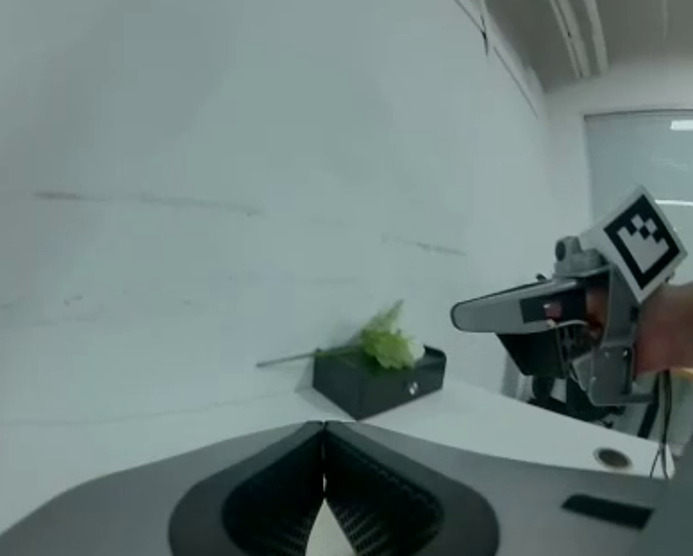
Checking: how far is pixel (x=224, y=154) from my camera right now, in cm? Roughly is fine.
36 centimetres.
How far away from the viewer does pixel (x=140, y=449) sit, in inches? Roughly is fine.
10 inches.
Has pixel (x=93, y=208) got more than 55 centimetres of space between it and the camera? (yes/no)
No.
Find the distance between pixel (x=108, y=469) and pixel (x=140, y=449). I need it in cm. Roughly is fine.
5 centimetres.
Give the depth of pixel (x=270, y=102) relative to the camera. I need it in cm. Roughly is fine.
40 centimetres.
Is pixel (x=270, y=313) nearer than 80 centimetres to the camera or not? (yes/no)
Yes.
